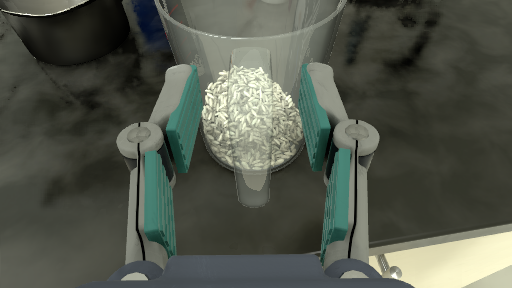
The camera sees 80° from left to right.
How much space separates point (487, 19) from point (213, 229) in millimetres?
471

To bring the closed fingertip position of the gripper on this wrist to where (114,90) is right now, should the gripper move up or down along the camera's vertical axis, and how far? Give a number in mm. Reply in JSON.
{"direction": "up", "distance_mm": 43}

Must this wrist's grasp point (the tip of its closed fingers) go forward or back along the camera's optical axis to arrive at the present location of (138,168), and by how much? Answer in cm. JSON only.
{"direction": "back", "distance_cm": 4.2}

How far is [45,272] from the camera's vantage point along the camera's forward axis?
225mm

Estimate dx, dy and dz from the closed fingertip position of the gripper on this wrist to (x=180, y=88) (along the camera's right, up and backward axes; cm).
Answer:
(-2.8, 0.4, 1.3)

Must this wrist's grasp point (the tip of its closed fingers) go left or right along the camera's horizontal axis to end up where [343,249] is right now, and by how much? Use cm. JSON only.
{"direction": "right", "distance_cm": 2.6}

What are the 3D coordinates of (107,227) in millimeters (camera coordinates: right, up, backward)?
(-120, -68, -246)

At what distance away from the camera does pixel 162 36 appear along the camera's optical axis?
0.412 metres

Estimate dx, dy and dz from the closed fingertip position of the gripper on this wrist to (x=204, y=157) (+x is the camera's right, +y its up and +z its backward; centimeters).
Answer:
(-4.6, -3.1, -15.2)

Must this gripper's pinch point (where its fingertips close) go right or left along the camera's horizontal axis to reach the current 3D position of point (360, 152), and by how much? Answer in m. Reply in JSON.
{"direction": "right", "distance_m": 0.036}

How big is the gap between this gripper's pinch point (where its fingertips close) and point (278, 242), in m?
0.140

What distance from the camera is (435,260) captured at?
17.86 inches

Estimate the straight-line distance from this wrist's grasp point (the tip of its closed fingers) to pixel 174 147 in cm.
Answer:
4.1

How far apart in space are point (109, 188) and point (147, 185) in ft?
0.679

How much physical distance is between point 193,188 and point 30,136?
0.600 feet

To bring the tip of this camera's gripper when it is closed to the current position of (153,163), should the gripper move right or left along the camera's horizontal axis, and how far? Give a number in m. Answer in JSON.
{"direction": "left", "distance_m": 0.029}

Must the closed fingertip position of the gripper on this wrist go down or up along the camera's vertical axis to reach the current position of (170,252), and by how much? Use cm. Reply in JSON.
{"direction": "down", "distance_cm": 5.0}

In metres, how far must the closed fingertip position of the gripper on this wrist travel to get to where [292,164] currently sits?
0.155

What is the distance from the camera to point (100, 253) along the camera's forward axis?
233 millimetres

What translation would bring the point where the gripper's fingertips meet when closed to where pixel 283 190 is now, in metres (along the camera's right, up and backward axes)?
(0.027, -0.059, -0.129)
